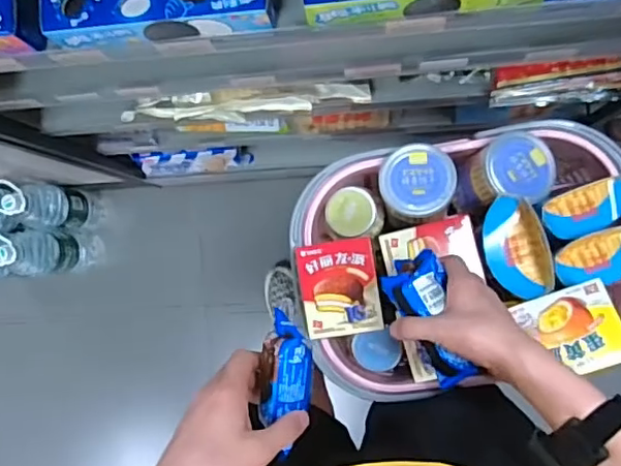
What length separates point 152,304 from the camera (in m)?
1.67

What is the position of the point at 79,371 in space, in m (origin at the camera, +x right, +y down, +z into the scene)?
(-0.639, 0.382, 1.622)

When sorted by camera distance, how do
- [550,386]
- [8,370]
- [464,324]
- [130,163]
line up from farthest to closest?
[8,370] > [130,163] > [464,324] > [550,386]

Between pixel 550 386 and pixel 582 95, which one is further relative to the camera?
pixel 582 95

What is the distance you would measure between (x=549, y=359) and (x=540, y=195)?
26.6cm

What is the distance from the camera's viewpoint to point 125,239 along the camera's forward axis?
158.6 cm

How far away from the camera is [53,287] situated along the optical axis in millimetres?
1570

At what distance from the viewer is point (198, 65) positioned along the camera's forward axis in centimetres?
73.3

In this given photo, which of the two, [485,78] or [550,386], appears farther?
[485,78]

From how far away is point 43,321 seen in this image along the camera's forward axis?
1.57m

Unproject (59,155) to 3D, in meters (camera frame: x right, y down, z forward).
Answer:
(-0.512, -0.157, 1.209)

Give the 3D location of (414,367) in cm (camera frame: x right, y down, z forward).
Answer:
(12.0, 15.6, 69.6)

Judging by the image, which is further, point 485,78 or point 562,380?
point 485,78

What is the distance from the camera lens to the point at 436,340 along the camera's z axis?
1.764 feet

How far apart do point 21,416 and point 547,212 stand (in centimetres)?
147.0

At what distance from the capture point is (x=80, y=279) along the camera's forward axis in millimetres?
1571

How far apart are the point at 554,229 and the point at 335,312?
10.57 inches

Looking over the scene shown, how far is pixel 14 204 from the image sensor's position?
1229mm

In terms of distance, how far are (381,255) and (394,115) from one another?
1.460 ft

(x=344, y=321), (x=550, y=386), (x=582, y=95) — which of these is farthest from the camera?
(x=582, y=95)

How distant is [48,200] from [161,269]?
389 mm

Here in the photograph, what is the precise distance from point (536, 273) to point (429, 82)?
0.35 m

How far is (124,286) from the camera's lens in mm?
1632
